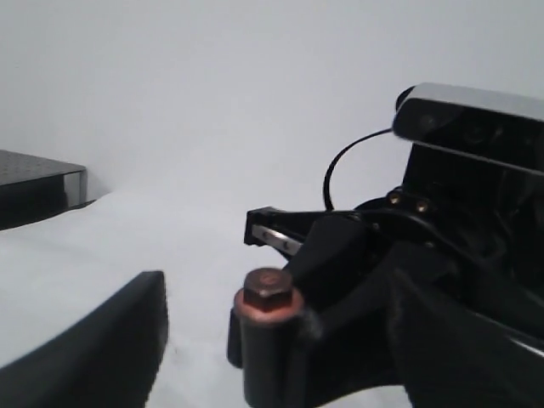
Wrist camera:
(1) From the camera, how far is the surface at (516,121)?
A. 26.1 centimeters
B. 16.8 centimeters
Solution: B
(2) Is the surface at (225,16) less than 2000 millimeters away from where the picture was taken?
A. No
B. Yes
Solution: B
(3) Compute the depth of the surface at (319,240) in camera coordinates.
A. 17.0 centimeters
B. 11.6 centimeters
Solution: A
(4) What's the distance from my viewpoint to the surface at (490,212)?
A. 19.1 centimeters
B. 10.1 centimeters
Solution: A
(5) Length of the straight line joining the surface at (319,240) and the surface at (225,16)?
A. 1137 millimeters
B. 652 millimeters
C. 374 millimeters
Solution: B
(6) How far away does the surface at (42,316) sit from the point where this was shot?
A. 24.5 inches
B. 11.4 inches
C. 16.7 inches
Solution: C
